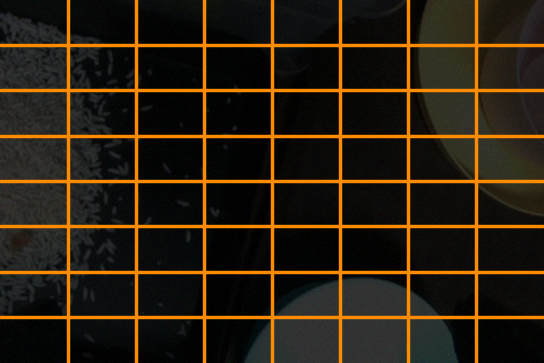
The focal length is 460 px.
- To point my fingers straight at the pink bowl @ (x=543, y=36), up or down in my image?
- Up, as the camera sees it.
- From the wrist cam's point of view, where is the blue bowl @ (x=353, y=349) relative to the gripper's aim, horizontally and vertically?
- 5.6 centimeters right and 14.3 centimeters down, roughly.
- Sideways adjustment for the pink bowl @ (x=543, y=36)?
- Maybe 18.0 centimeters right.
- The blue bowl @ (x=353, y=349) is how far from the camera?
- About 26.4 centimeters from the camera.
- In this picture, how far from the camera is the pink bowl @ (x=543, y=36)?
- Roughly 28.7 centimeters.
